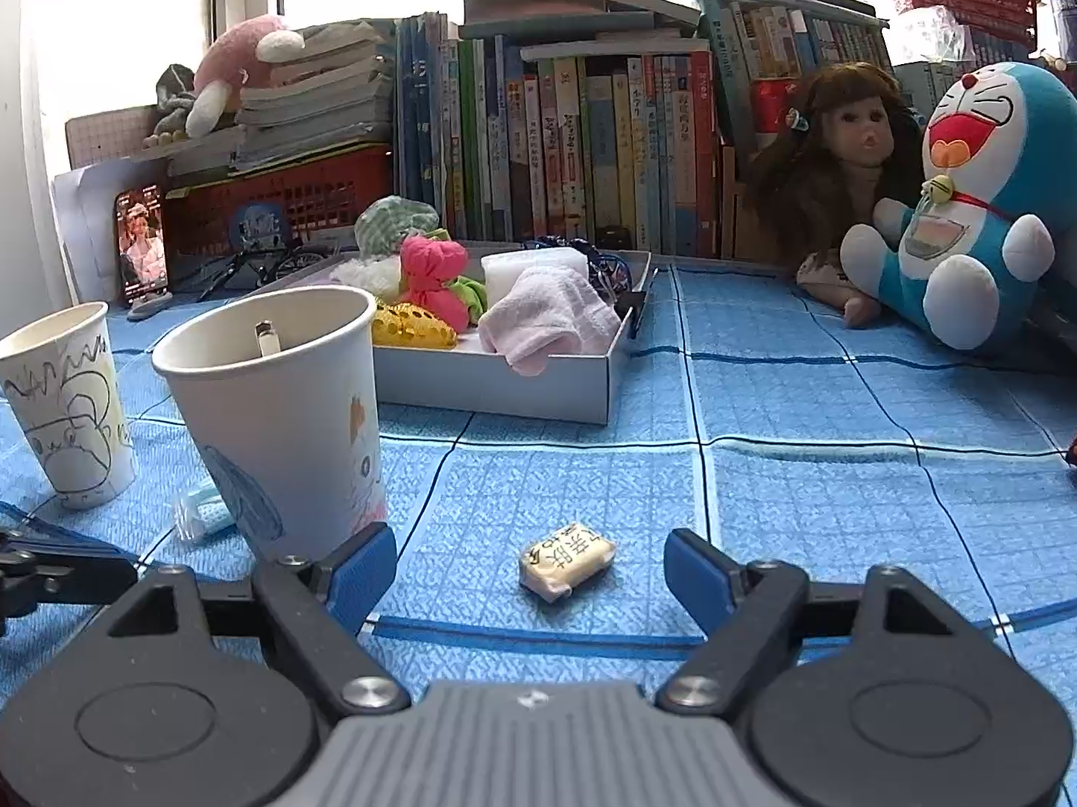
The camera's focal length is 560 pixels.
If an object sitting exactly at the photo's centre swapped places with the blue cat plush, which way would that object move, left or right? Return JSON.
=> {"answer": "right"}
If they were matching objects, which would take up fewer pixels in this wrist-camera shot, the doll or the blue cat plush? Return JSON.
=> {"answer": "the doll"}
